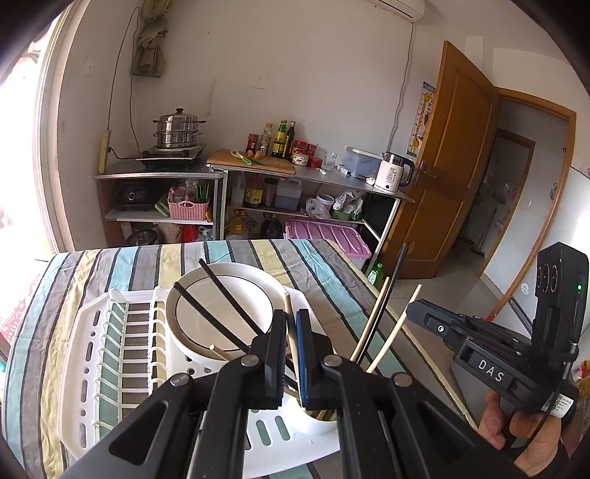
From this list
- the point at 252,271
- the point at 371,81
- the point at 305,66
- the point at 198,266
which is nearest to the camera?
the point at 252,271

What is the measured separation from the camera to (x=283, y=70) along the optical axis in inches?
42.41

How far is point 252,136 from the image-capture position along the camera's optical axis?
1283 millimetres

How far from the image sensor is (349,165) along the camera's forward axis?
1.407 m

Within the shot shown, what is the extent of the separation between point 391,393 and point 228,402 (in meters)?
0.055

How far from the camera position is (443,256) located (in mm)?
1794

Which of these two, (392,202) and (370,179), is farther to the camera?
(392,202)

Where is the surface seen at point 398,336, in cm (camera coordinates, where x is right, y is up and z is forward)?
(19.4, -14.5, 36.4)

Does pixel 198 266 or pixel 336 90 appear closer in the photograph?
pixel 198 266

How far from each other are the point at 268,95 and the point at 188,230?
3.337 feet

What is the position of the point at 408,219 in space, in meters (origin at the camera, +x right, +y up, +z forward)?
(0.822, 0.271, 1.437)

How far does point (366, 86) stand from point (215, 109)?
1.043 m

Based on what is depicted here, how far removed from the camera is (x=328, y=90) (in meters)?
1.190

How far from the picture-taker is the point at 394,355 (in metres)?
0.329

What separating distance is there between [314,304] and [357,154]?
1215mm

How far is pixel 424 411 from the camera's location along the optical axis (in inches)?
2.05

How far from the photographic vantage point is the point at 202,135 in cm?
123.1
